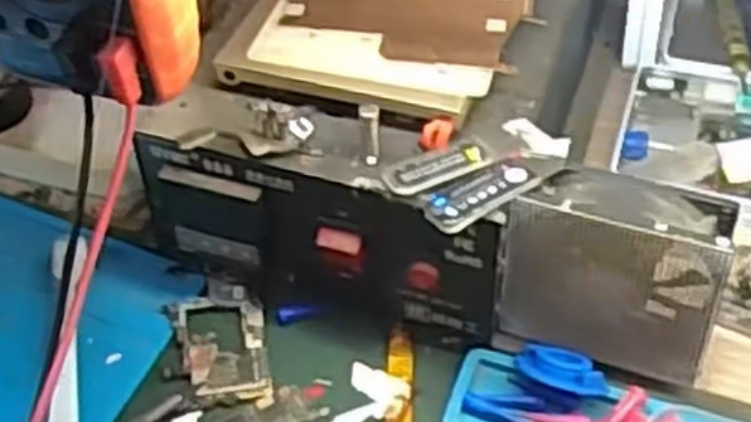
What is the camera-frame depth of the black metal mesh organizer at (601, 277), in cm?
40.8
